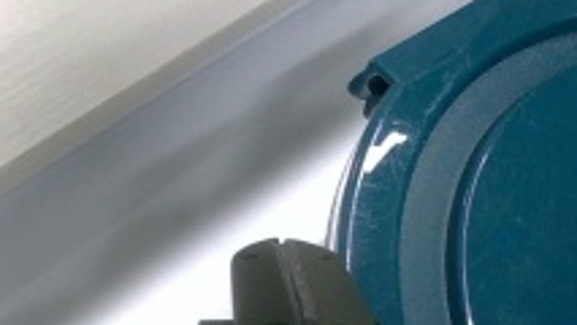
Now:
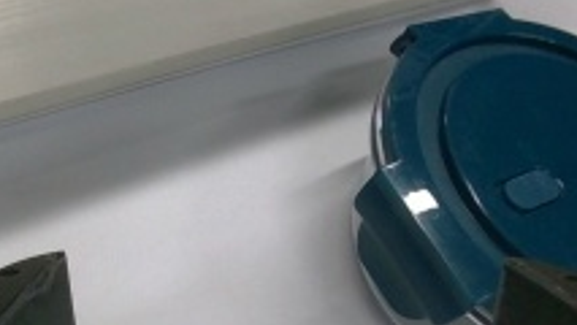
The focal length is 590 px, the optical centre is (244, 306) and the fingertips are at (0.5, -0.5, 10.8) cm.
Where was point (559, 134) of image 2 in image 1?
out of view
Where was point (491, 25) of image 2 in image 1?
[537, 9]
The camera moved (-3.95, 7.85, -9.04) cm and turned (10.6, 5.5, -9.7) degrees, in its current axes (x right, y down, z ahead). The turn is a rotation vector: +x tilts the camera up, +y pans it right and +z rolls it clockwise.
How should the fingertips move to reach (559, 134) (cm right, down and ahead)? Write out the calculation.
In image 1: out of view, so can't triangulate
Estimated depth ≈ 20.0 cm
Right of the camera = (x - centre x) × depth / focal length = (559 - 244) × 20.0 / 590 = 10.7 cm
Down from the camera = (y - centre y) × depth / focal length = (134 - 306) × 20.0 / 590 = -5.8 cm
Offset = (right, down, depth) - fingertips = (10.7, -5.8, 20.0) - (0.5, -0.5, 10.8) = (10.2, -5.3, 9.2) cm
Would closing now pinch that exact spot? no
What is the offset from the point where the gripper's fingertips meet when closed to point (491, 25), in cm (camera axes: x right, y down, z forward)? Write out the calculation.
In image 1: (537, 9)
Lens distortion: small
Without the rotation = (537, 9) rotated by (-10.6, -5.5, 9.7) degrees = (486, 187)
Parallax in y = 187 - 25 = 162 px
Pixels from centre = 187 - 306 = -119 px
Depth = (focal length × move down - pixels from centre × move ahead) / parallax = (590 × 7.85 - (-119) × (-9.04)) / 162 = (4631.5 - 1075.76) / 162 = 3555.74 / 162 = 21.9 cm
Right of the camera = (x - centre x) × depth / focal length = (491 - 244) × 21.9 / 590 = 9.2 cm
Down from the camera = (y - centre y) × depth / focal length = (25 - 306) × 21.9 / 590 = -10.4 cm
Offset = (right, down, depth) - fingertips = (9.2, -10.4, 21.9) - (0.5, -0.5, 10.8) = (8.7, -9.9, 11.1) cm
Would closing now pinch that exact spot? no
